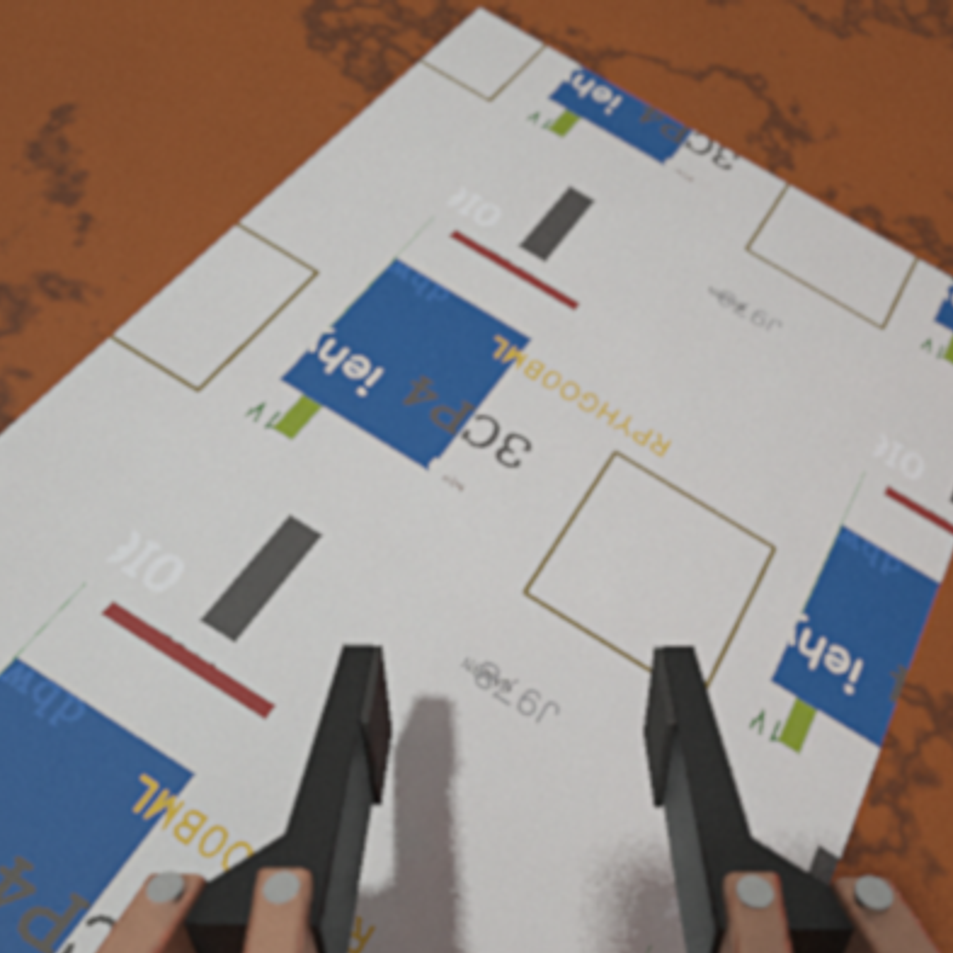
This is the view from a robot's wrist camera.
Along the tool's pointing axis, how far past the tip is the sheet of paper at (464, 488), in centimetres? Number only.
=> 7.1
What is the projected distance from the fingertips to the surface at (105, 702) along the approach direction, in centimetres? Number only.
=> 1.1
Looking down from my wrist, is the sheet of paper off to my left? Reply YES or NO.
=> YES
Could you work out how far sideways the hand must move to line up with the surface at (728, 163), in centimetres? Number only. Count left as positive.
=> -6.8
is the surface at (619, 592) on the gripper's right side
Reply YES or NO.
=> YES
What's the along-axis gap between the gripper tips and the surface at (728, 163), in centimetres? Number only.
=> 19.7
